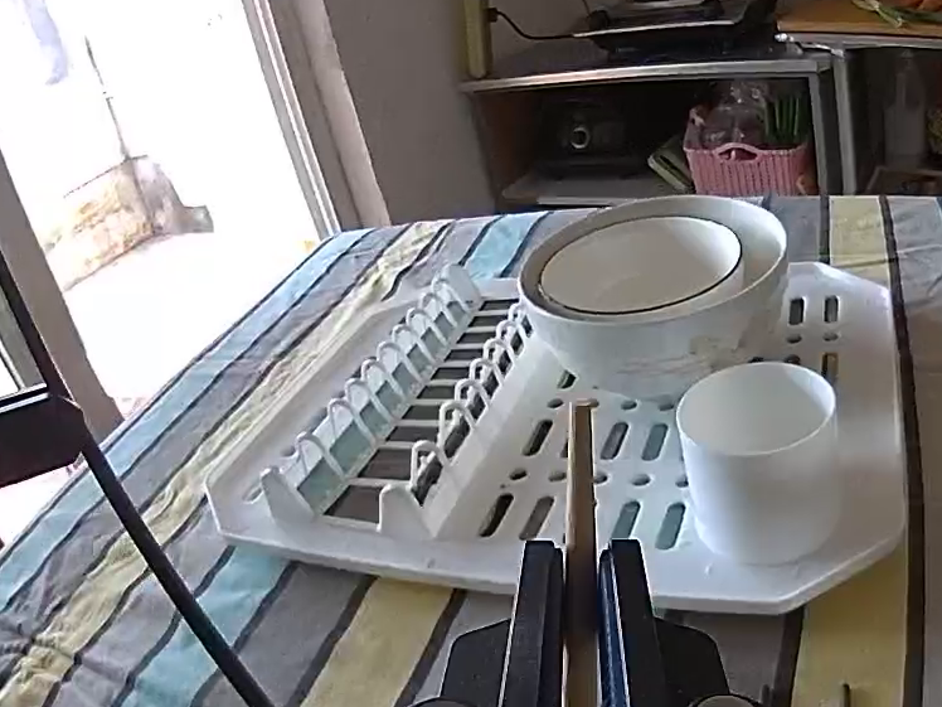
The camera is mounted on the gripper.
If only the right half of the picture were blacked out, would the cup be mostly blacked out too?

yes

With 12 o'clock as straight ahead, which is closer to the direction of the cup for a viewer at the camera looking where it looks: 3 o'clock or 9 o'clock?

3 o'clock

